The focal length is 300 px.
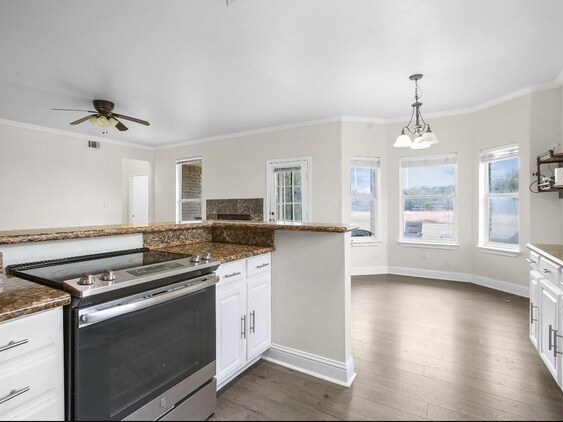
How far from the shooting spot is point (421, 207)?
16.2ft

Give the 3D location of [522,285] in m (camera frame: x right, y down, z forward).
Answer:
(3.08, 0.95, 3.89)

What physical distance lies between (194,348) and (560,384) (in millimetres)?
2020

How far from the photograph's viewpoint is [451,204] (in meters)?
4.74

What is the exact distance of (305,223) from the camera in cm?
220

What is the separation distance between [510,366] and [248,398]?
2256 millimetres

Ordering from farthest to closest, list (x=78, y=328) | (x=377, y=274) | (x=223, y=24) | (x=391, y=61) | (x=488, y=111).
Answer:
(x=377, y=274), (x=488, y=111), (x=391, y=61), (x=223, y=24), (x=78, y=328)

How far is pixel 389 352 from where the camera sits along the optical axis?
7.55 ft

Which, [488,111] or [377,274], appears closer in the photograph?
[488,111]

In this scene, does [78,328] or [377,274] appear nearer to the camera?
[78,328]

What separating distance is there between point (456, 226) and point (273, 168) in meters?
3.13

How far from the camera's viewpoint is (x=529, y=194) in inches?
148

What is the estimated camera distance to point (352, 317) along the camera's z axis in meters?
3.15

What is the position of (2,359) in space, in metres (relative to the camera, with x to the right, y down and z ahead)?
(-0.77, 0.41, 0.79)

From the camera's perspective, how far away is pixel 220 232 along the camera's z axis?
2.43 meters

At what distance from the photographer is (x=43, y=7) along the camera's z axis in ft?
6.72

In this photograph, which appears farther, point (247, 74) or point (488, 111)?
point (488, 111)

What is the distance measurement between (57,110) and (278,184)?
11.6 feet

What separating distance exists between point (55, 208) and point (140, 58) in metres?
3.87

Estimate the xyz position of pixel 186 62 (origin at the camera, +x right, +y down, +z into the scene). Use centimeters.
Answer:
(-95, -148, 292)

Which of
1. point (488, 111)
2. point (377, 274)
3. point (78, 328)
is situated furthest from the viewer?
point (377, 274)

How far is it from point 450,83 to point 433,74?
0.43m

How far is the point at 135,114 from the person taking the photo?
14.9 ft
